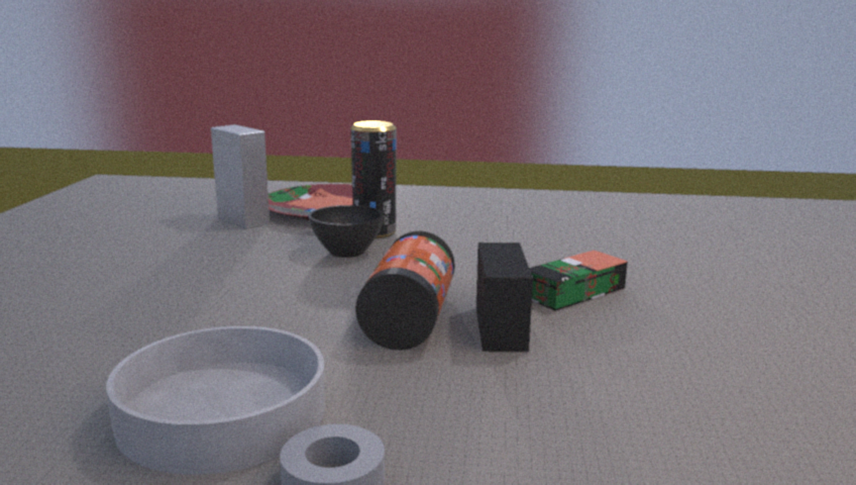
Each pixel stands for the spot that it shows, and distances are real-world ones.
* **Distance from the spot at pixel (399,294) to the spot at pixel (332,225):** 225 millimetres
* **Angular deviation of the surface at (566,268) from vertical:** 90°
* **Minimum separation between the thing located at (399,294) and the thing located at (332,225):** 69 millimetres
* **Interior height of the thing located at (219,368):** 28 millimetres
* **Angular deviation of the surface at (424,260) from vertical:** 62°
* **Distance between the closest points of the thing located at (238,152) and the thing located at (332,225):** 114 millimetres
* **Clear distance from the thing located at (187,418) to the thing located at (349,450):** 12 millimetres
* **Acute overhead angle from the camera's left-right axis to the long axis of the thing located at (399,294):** 81°
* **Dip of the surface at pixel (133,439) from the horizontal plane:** 89°
